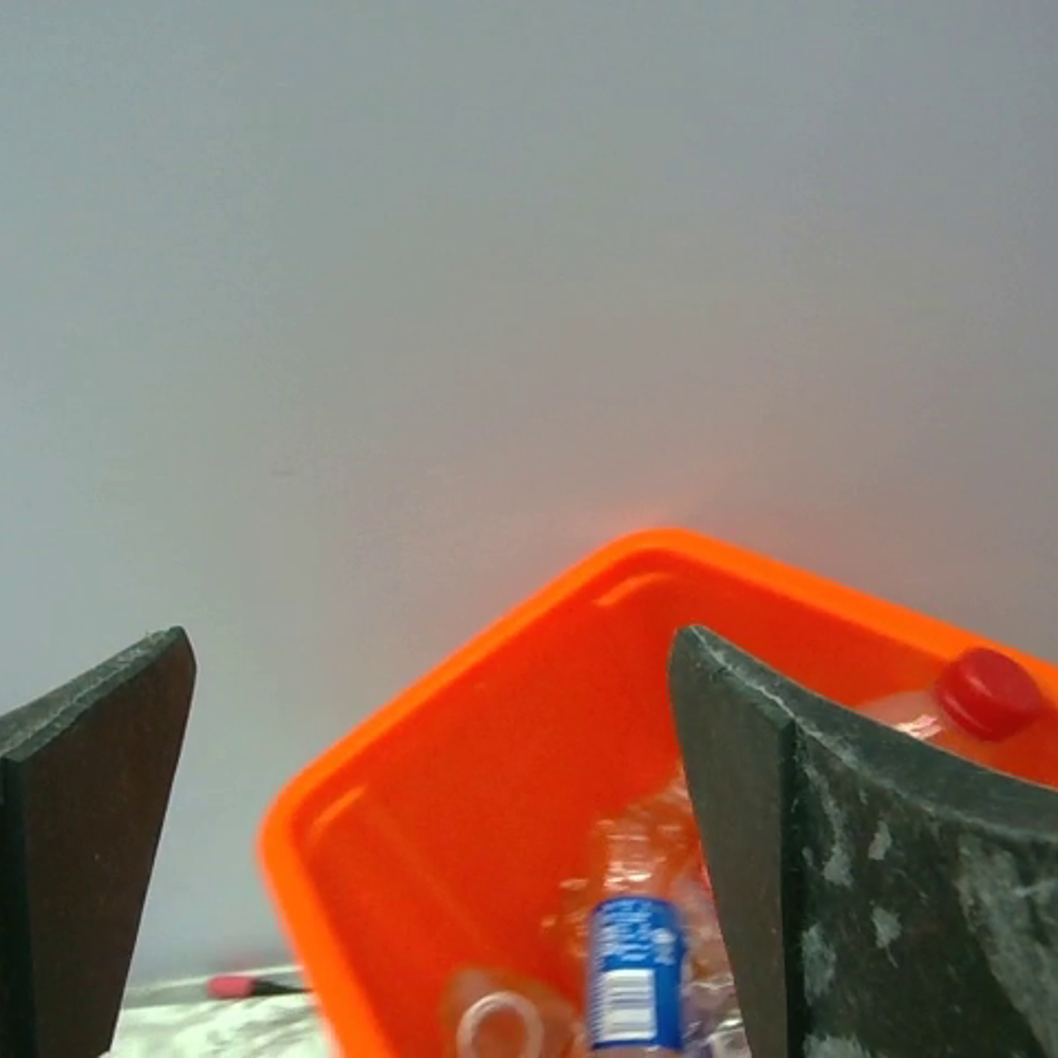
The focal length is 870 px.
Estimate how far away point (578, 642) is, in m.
0.528
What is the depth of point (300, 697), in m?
0.664
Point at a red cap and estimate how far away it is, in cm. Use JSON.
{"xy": [986, 693], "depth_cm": 33.3}
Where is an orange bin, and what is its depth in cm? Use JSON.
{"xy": [422, 847], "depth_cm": 50.7}
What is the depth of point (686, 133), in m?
0.418
